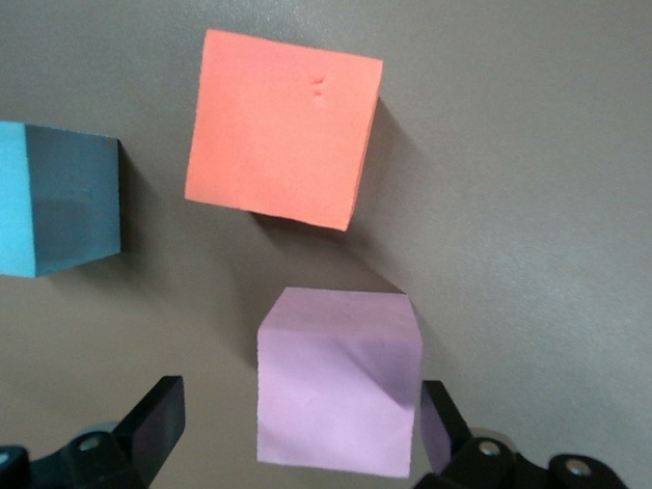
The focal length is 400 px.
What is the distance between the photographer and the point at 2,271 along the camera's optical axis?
0.541ft

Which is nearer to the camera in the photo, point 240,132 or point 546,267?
point 240,132

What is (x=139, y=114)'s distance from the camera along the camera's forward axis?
206mm

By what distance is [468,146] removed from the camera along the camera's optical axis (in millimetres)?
190

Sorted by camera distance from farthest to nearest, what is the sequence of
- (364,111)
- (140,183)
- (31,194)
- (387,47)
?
(140,183) → (387,47) → (31,194) → (364,111)

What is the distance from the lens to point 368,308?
0.182 metres

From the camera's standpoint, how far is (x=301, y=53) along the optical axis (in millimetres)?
136

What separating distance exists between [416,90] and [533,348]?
0.141m

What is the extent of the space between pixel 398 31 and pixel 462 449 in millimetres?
172

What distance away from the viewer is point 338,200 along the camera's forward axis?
0.468ft

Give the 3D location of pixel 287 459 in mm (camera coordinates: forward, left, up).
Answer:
(162, 16, -87)

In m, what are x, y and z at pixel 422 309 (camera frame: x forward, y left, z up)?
(0.206, -0.049, -0.034)

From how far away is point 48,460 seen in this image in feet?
0.342

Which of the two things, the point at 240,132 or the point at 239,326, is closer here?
the point at 240,132

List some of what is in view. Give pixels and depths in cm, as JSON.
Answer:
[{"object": "light blue block", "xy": [50, 202], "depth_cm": 16.9}, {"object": "pink block", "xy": [338, 395], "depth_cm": 15.5}, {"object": "orange block", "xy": [283, 140], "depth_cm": 14.1}]

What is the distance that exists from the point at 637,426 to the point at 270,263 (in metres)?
0.207

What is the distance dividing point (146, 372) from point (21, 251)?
3.97 inches

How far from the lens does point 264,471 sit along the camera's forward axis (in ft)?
0.766
